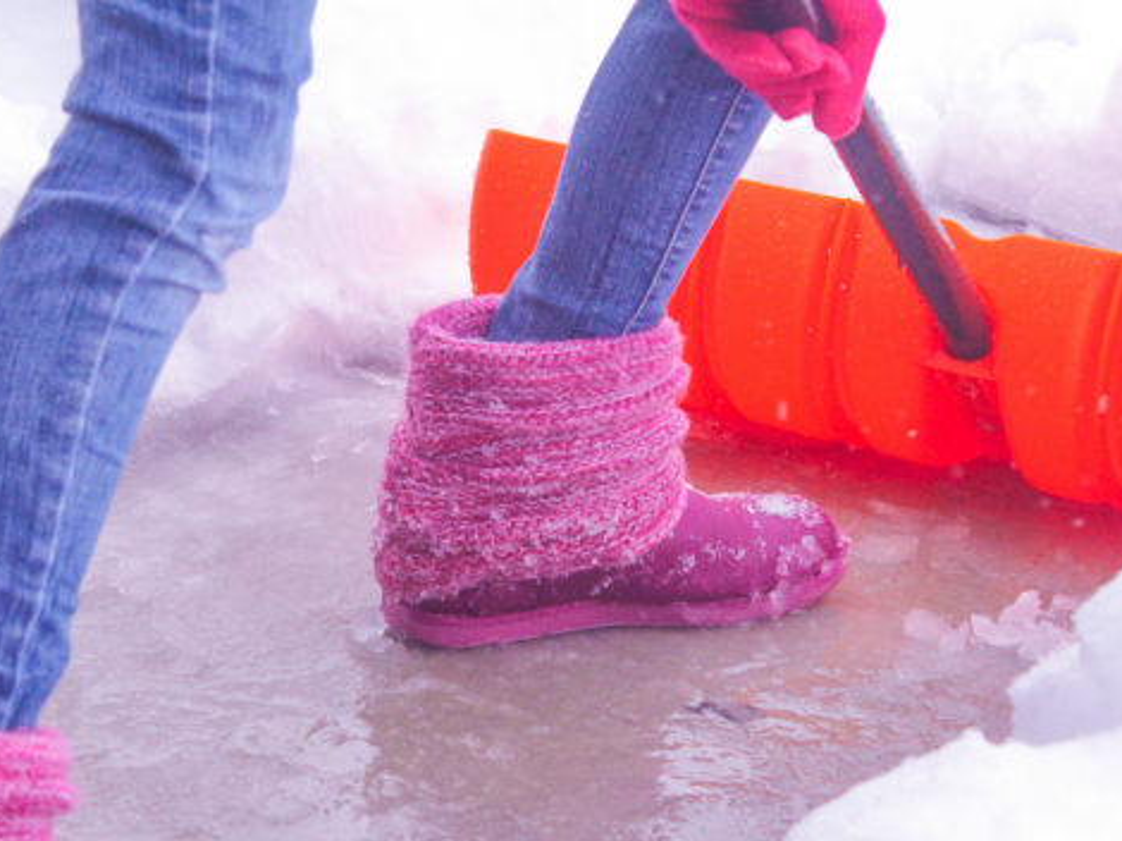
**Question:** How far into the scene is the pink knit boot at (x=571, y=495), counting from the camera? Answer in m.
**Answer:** Somewhere near 1.21 m.

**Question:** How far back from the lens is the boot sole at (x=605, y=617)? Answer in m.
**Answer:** About 1.27 m.

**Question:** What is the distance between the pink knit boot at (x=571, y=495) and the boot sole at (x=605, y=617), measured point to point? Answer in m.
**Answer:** Roughly 0.10 m.

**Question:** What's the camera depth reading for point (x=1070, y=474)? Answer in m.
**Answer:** The camera is 1.40 m from point (x=1070, y=474).

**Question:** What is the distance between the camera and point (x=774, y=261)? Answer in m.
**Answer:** It's 1.50 m away.

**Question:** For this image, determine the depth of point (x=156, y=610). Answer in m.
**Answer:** Somewhere near 1.28 m.

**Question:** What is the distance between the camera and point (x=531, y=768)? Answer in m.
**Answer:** Maybe 1.11 m.

